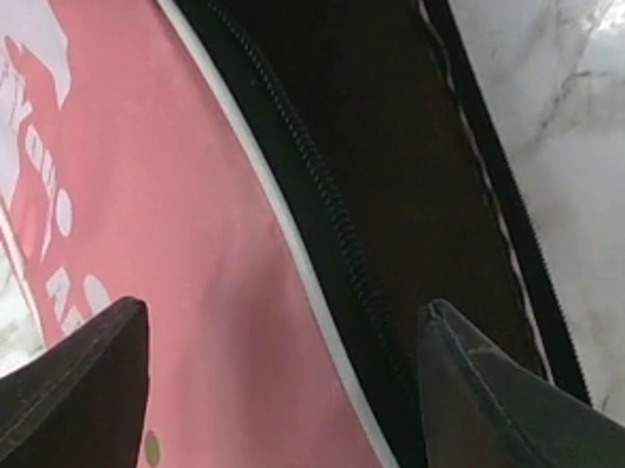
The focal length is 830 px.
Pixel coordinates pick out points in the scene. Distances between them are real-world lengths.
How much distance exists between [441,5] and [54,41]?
14.7 cm

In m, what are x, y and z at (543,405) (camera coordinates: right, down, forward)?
(0.026, 0.020, 0.095)

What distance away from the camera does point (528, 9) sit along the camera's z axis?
29.0cm

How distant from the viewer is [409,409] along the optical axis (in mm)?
175

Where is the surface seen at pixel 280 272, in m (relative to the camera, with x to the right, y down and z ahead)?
(-0.007, 0.008, 0.177)

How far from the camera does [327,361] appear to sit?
6.84 inches

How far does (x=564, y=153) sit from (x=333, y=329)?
0.488 ft

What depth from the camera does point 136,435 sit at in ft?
0.43

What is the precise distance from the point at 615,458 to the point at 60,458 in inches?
2.32

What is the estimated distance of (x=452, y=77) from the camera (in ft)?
0.98

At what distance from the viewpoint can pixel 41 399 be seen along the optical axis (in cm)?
9.6

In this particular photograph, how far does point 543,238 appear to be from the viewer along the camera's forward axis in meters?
0.29

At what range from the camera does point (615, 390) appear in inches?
11.08

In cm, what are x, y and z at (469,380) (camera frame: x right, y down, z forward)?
(1.9, 1.8, 10.3)

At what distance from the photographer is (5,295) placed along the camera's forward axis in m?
0.36
